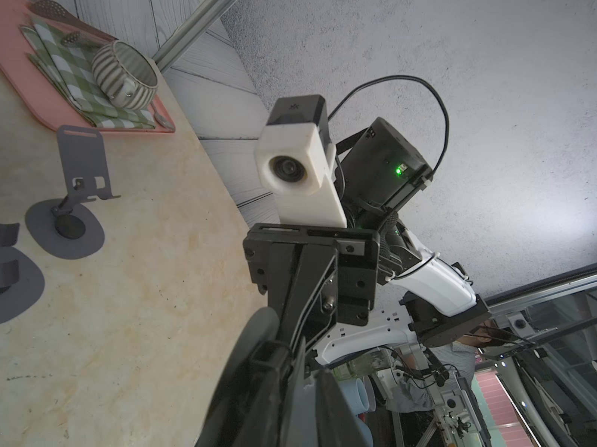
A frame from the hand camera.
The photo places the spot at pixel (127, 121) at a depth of 49.5 centimeters.
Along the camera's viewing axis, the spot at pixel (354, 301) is 18.5 centimeters out.
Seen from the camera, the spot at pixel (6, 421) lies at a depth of 21.9 centimeters.
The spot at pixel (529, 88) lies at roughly 58.0 centimeters from the camera.
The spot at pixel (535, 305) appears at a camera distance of 65.9 centimeters.
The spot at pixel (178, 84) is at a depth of 73.5 centimeters.
